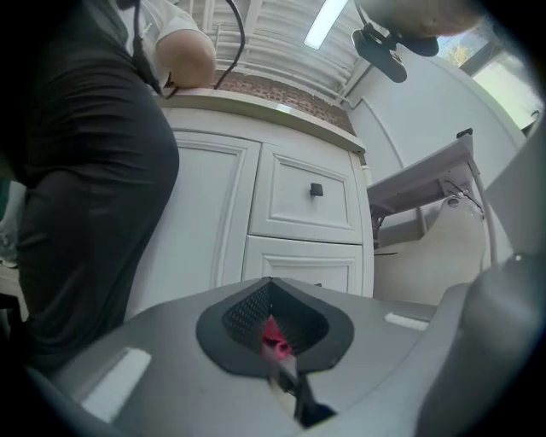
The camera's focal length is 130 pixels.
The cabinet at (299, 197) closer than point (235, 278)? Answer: No.
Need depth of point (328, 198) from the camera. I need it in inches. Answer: 11.9 inches.
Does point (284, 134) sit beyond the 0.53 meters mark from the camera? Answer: No.
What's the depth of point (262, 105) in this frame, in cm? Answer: 27.5 centimeters.
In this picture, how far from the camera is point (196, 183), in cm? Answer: 22.8 centimeters.
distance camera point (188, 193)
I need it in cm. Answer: 21.9 centimeters.
